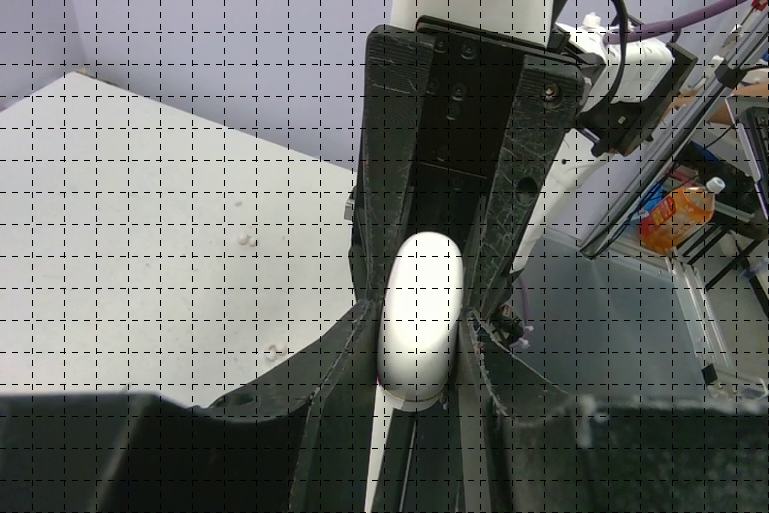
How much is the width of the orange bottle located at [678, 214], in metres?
Around 0.103 m
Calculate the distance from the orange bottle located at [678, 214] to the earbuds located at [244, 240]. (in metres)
Around 0.897 m
